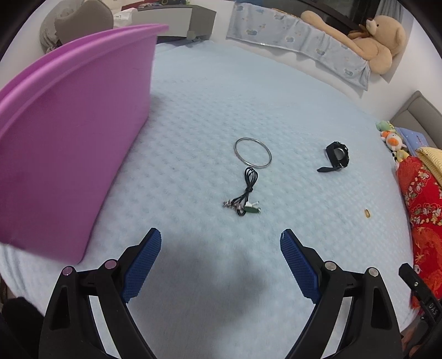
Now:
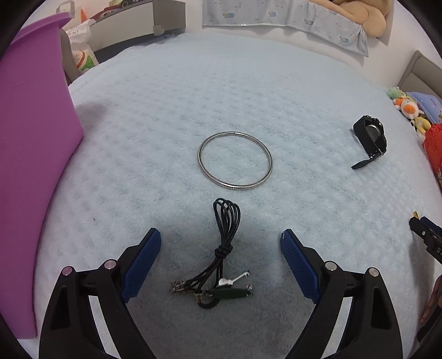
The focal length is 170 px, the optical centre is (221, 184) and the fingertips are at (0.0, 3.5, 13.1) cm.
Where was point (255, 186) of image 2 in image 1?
[262, 168]
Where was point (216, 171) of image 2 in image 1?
[244, 156]
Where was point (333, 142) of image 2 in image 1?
[308, 155]
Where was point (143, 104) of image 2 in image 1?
[194, 107]
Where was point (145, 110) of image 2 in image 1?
[197, 112]
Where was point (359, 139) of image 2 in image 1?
[328, 156]
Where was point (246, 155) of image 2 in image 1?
[257, 151]
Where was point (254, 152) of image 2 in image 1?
[261, 151]
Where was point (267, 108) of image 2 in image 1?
[271, 128]
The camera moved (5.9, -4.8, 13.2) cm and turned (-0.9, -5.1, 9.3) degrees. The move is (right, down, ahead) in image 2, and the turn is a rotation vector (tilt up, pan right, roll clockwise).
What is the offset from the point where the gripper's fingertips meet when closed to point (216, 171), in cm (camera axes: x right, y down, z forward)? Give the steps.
In image 1: (244, 156)
Lens distortion: small
With the camera's turn undone = (244, 156) rotated by (0.9, 5.1, -9.3) degrees = (254, 148)
Parallax in x = 254 - 216 = 38 px
Pixels from centre = 254 - 221 = 33 px
Depth = (focal length * move right - pixels from centre * move ahead) / parallax = (170 * 5.9 - 33 * 13.2) / 38 = (1003 - 435.6) / 38 = 567.4 / 38 = 14.9 cm
Right of the camera = (x - centre x) * depth / focal length = (216 - 221) * 14.9 / 170 = -0.4 cm
Down from the camera = (y - centre y) * depth / focal length = (171 - 184) * 14.9 / 170 = -1.1 cm
From the fingertips = (right, down, depth) - fingertips = (-0.4, -1.1, 14.9) - (0.0, 3.5, 13.1) = (-0.4, -4.6, 1.8) cm
Between the fingers? no
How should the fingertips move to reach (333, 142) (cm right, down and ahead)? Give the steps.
In image 1: (308, 155)
Lens distortion: too large to triangulate
Depth by eye ≈ 18.4 cm
Right of the camera ≈ 14.9 cm
Down from the camera ≈ -5.6 cm
From the fingertips = (right, down, depth) - fingertips = (14.9, -5.6, 18.4) - (0.0, 3.5, 13.1) = (14.9, -9.1, 5.3) cm
Between the fingers? no
